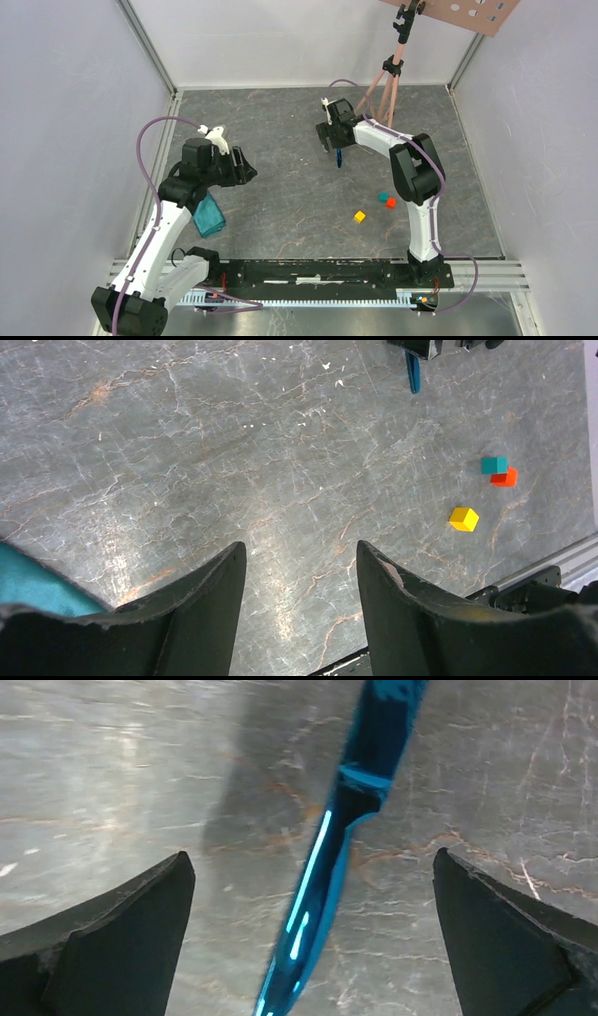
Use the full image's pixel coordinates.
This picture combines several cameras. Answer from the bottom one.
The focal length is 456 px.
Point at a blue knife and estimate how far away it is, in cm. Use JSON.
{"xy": [378, 738], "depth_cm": 15.1}
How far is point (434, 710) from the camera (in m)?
0.150
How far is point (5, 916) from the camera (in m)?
0.168
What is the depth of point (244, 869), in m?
0.166
